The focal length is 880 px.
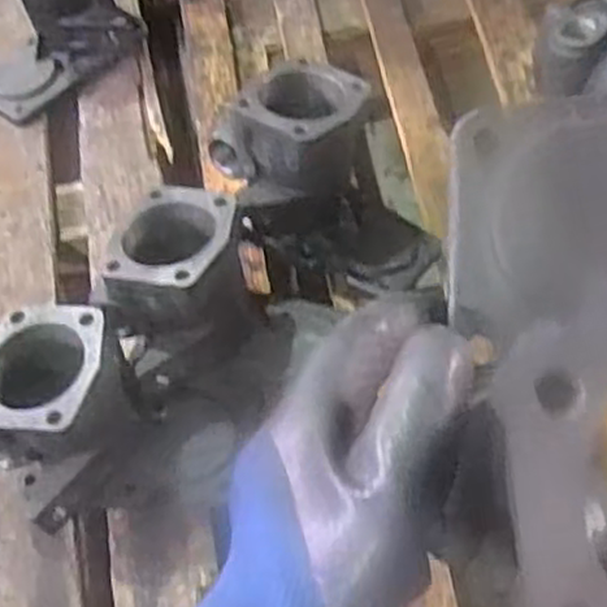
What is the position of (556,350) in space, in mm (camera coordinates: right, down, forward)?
(92, 17, 321)

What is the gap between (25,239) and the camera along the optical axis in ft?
2.821

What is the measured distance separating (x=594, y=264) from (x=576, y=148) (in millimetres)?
43

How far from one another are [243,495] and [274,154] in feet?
1.552

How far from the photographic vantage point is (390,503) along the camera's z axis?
246 mm

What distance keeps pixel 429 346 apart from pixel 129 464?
47.9 centimetres

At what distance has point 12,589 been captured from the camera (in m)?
0.678

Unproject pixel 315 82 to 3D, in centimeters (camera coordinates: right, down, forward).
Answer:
(1.0, -18.0, 72.9)

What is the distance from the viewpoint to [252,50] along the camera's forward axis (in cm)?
99.3

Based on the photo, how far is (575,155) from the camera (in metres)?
0.322

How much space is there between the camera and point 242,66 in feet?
3.195

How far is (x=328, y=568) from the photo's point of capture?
242 mm

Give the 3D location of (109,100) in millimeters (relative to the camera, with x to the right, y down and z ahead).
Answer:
(-206, -215, 953)

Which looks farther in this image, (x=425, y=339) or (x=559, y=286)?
(x=559, y=286)

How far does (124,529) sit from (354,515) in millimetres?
493

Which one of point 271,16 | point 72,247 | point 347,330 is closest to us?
point 347,330

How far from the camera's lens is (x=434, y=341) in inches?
10.70

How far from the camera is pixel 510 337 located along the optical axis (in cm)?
32.5

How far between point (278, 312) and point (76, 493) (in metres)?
0.222

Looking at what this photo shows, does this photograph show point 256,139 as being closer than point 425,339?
No

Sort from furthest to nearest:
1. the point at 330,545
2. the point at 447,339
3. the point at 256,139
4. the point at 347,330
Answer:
the point at 256,139, the point at 347,330, the point at 447,339, the point at 330,545

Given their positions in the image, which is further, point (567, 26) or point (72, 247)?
point (72, 247)

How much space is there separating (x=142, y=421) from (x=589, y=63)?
49.4 cm
